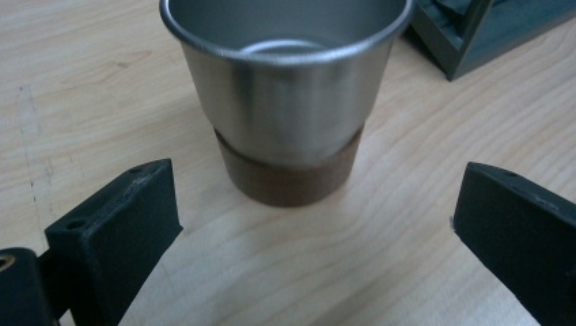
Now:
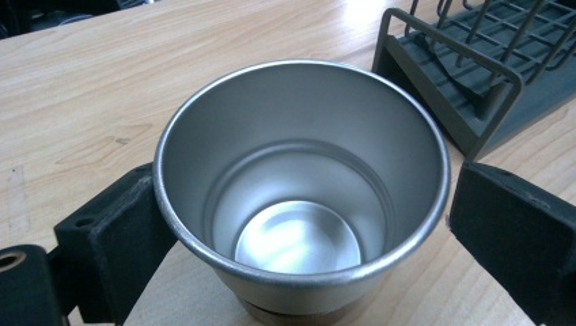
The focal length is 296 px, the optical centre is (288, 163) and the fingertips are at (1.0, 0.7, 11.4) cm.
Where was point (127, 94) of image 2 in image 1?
[126, 27]
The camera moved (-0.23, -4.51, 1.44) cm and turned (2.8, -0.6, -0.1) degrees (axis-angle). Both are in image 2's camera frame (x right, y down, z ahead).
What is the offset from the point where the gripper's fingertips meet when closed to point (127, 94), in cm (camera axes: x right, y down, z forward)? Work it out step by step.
Match in image 1: (126, 27)
Lens distortion: small
Corrected for the turn = (126, 27) rotated by (-2.8, 0.6, 0.1) degrees = (134, 45)
Parallax in y = 45 - 94 = -49 px
Pixels from centre = 45 - 163 = -118 px
Depth = (focal length * move down - pixels from centre * move ahead) / parallax = (296 * (-4.51) - (-118) * 1.44) / (-49) = (-1334.96 - (-169.92)) / (-49) = -1165.04 / (-49) = 23.8 cm
Right of the camera = (x - centre x) * depth / focal length = (127 - 288) * 23.8 / 296 = -12.9 cm
Down from the camera = (y - centre y) * depth / focal length = (94 - 163) * 23.8 / 296 = -5.5 cm
From the fingertips = (right, down, depth) - fingertips = (-12.9, -5.5, 23.8) - (1.0, 0.7, 11.4) = (-13.9, -6.2, 12.4) cm
Would the fingertips close on that exact spot? no
